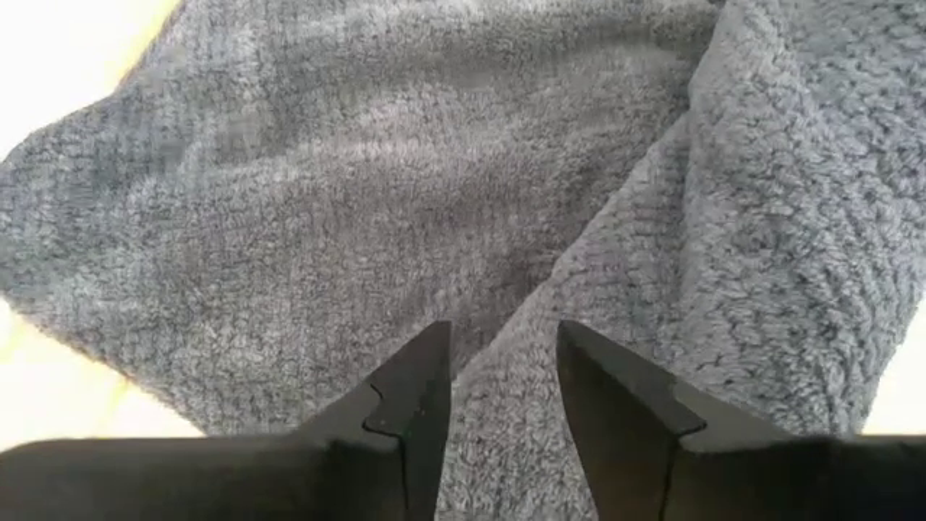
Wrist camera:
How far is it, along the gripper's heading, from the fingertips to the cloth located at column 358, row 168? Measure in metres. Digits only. 0.131
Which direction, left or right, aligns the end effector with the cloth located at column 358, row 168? left
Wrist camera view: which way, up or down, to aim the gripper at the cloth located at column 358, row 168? up
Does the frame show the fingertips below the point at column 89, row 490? no
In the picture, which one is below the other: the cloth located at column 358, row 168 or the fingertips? the fingertips
